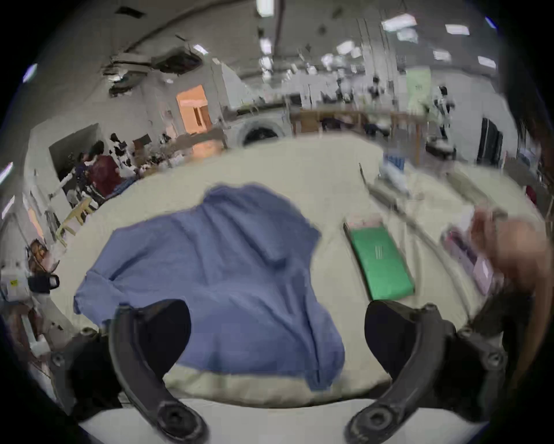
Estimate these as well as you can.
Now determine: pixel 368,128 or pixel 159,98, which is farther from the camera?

Farther: pixel 159,98

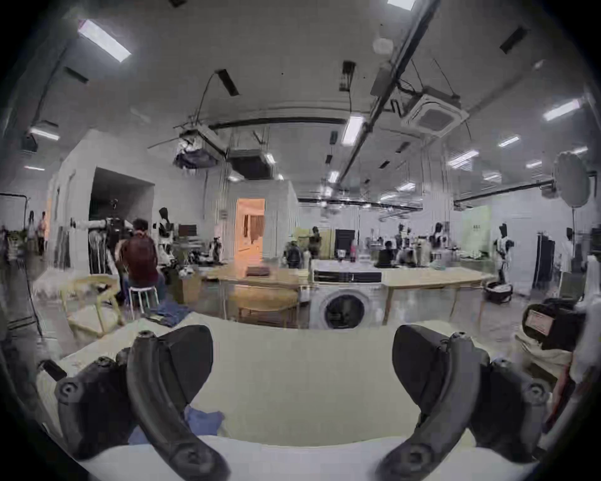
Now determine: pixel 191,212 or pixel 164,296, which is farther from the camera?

Farther: pixel 191,212

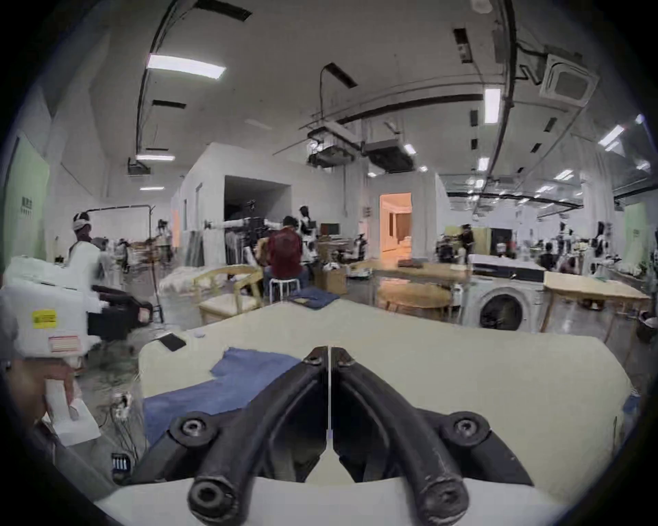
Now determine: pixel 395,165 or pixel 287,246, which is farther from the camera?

Farther: pixel 395,165

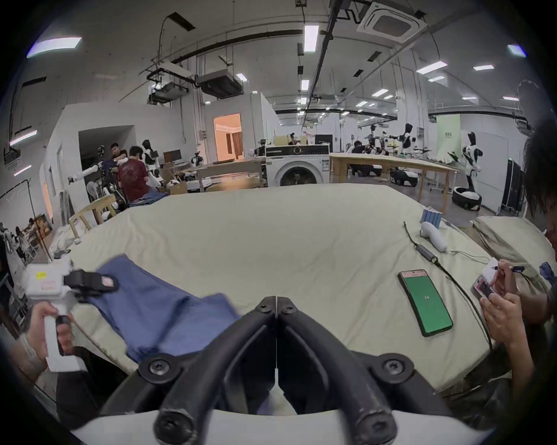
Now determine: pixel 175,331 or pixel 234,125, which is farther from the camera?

Farther: pixel 234,125

